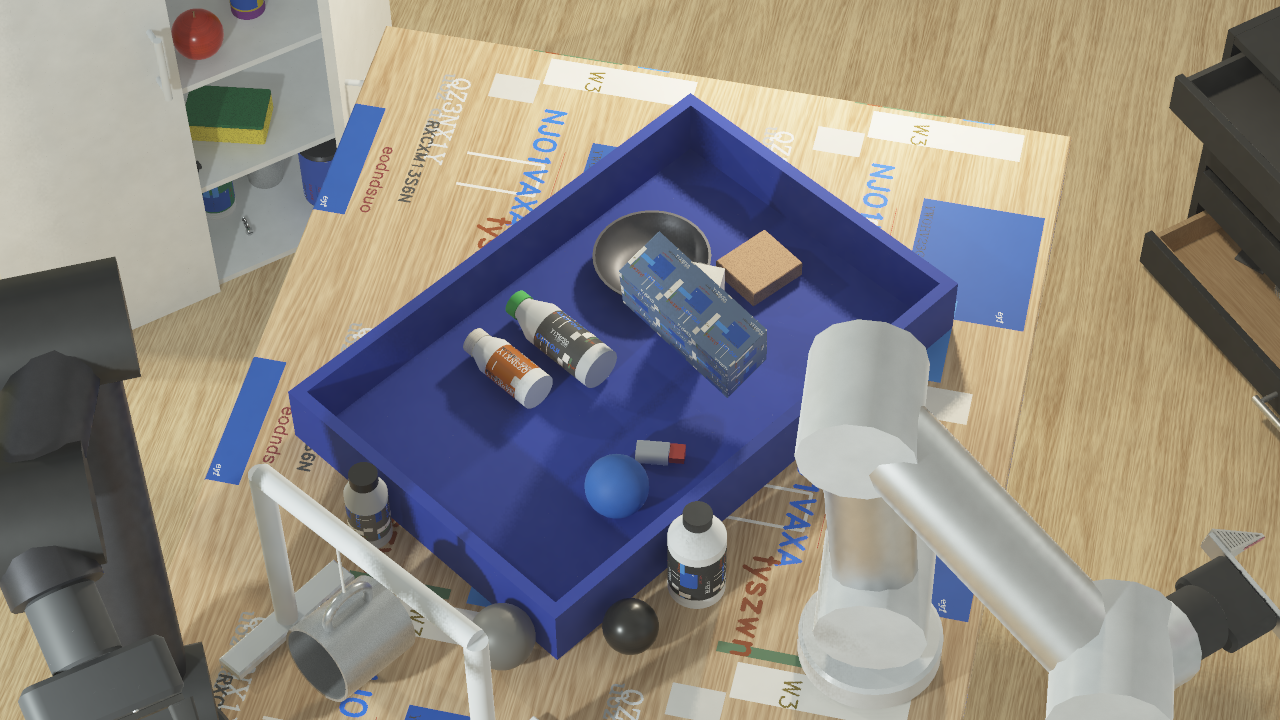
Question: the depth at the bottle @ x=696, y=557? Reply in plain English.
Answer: The bottle @ x=696, y=557 sits about 9.3 ft away.

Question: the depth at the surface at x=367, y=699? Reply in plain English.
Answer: The surface at x=367, y=699 sits about 9.3 ft away.

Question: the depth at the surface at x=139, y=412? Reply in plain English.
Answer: The surface at x=139, y=412 sits about 13.0 ft away.

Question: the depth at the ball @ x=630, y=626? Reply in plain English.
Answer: The ball @ x=630, y=626 sits about 9.3 ft away.

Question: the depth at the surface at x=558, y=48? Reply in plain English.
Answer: The surface at x=558, y=48 sits about 14.4 ft away.

